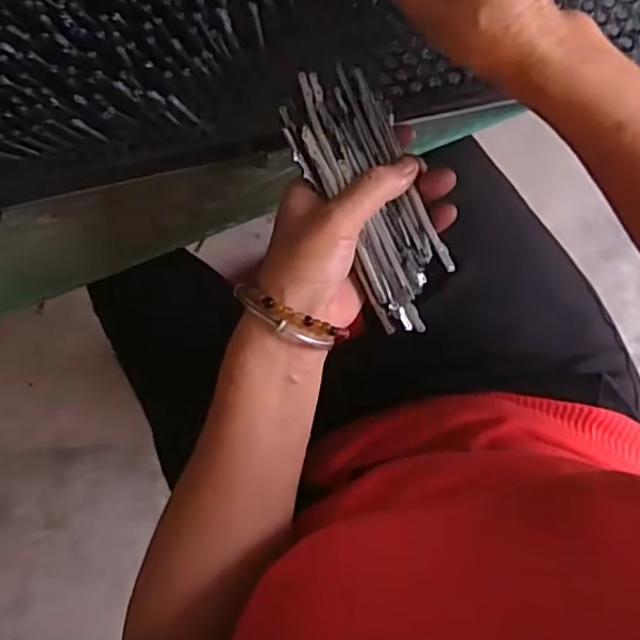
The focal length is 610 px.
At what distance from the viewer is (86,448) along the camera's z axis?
1.132m

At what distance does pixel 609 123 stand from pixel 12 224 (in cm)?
40.6

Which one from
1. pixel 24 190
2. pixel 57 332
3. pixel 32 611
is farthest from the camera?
pixel 32 611

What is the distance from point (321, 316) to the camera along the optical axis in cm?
33.5

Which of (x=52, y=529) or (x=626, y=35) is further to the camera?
(x=52, y=529)

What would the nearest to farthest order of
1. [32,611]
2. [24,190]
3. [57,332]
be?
1. [24,190]
2. [57,332]
3. [32,611]

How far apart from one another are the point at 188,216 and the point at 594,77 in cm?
28.8

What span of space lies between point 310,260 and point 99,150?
158 mm

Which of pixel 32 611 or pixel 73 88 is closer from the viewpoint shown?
pixel 73 88

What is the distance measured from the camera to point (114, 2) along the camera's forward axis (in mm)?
315

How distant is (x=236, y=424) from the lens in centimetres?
33.7

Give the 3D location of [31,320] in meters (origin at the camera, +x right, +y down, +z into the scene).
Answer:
(-0.536, 0.001, 1.094)

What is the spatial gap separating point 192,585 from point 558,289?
1.116ft

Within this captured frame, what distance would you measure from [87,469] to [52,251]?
815 millimetres

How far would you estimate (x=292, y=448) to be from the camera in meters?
0.360

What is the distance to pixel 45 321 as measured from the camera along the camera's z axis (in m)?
1.096

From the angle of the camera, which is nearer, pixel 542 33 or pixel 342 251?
pixel 542 33

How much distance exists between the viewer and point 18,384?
44.48 inches

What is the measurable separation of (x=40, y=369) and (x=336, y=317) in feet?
3.126

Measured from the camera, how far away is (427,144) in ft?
1.461

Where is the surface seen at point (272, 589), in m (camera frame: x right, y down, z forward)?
(-0.026, 0.137, 0.326)

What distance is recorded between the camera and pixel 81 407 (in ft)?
3.655

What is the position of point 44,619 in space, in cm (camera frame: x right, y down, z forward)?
(-56.4, 60.5, 124.9)
